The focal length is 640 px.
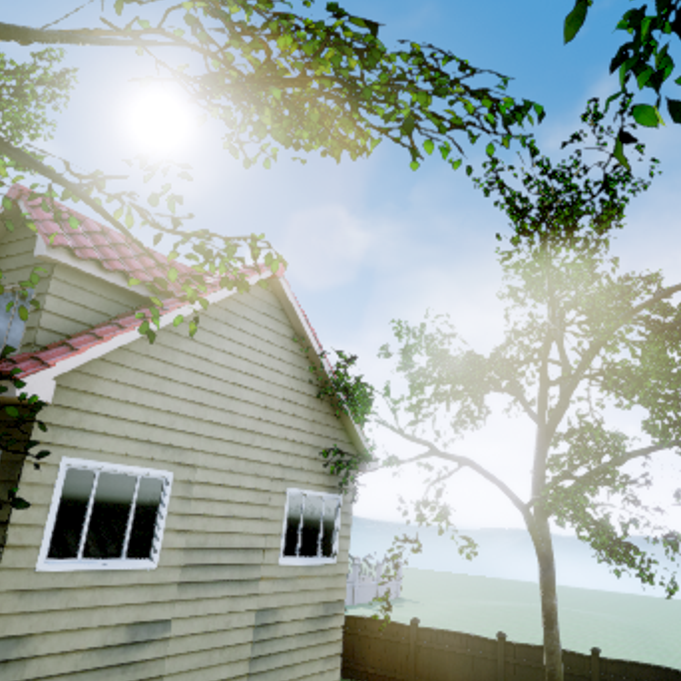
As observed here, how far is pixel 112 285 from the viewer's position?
10121 mm

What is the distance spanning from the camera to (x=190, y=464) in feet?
35.3

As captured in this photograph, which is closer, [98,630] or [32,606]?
[32,606]

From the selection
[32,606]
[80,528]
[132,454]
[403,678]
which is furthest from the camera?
[403,678]

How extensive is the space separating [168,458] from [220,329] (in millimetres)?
2404

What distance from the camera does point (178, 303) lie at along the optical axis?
34.0 feet

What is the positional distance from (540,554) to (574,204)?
8996 millimetres

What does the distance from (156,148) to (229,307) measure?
5.30 metres

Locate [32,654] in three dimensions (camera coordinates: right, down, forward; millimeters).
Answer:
(-3770, 3798, 8424)

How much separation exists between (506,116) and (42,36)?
3966 mm

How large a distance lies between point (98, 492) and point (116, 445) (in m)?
0.68

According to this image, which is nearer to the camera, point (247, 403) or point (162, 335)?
point (162, 335)

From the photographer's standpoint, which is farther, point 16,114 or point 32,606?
point 16,114

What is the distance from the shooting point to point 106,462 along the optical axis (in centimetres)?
940

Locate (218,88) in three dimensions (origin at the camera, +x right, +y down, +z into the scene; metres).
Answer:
(-1.20, -2.51, 6.13)

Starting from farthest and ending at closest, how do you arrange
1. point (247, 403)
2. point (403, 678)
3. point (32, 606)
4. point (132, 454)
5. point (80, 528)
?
1. point (403, 678)
2. point (247, 403)
3. point (132, 454)
4. point (80, 528)
5. point (32, 606)

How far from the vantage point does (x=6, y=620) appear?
8.17m

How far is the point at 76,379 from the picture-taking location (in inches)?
356

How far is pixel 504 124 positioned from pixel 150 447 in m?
7.37

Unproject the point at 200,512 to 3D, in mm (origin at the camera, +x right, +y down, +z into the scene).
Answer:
(-2279, 2751, 10874)

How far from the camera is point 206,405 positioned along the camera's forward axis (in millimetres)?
11112

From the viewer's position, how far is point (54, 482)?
344 inches

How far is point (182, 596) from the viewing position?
1048cm
